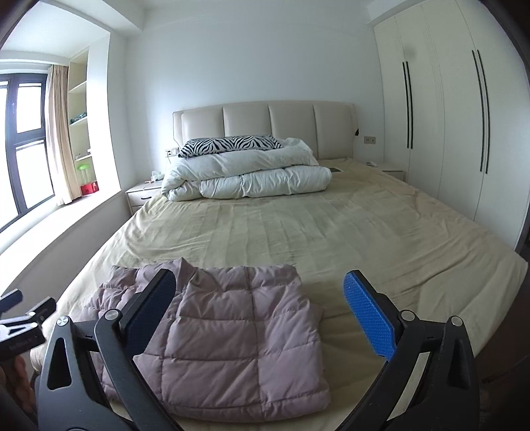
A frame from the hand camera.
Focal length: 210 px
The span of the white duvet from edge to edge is 211 millimeters.
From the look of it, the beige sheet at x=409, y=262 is 466 millimeters from the camera.
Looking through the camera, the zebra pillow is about 938 millimeters away.
